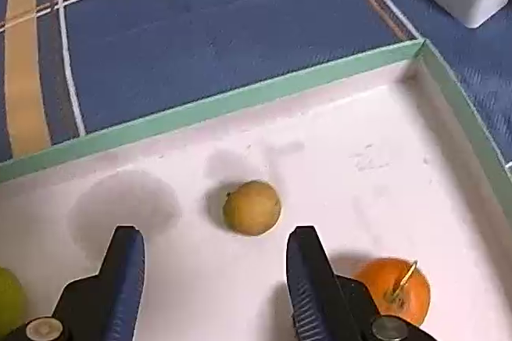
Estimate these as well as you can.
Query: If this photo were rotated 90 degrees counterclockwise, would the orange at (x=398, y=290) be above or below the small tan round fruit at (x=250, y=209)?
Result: Above
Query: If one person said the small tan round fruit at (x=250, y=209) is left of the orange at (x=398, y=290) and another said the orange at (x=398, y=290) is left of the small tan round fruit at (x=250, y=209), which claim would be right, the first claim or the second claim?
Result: The first claim
